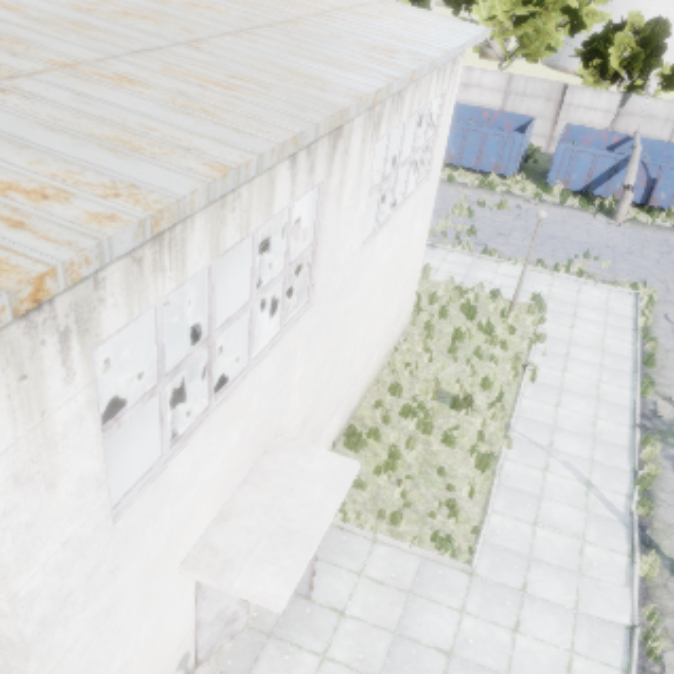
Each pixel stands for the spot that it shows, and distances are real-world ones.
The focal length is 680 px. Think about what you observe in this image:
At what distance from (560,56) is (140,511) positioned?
70.8m

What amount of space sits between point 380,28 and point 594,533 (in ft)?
37.1

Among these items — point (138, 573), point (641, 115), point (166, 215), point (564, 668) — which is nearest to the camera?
point (166, 215)

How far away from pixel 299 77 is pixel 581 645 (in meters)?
10.5

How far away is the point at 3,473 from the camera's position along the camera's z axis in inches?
192

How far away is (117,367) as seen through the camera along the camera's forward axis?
17580mm

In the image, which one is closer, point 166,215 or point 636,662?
point 166,215

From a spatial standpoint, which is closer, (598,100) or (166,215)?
(166,215)

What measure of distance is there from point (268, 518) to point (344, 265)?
196 inches

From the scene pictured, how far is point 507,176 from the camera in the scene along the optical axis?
36.2m

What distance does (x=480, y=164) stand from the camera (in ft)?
120

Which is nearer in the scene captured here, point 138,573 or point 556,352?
point 138,573

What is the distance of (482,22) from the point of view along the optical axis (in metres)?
42.7

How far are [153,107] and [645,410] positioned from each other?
52.9 ft

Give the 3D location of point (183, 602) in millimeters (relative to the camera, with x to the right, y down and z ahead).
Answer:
(-2172, 3766, 9033)

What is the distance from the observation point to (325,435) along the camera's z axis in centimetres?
1464

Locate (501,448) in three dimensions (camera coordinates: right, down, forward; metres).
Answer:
(4.02, 2.83, 16.64)

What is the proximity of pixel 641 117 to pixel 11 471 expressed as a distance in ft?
130

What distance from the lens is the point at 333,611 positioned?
38.6 feet

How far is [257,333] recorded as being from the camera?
19.9m

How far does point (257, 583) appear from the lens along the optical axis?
8.44 metres

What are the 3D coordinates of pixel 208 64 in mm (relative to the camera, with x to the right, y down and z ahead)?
(-1694, -3455, 9372)

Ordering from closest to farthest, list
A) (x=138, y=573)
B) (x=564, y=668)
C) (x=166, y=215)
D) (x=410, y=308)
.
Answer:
1. (x=166, y=215)
2. (x=138, y=573)
3. (x=564, y=668)
4. (x=410, y=308)
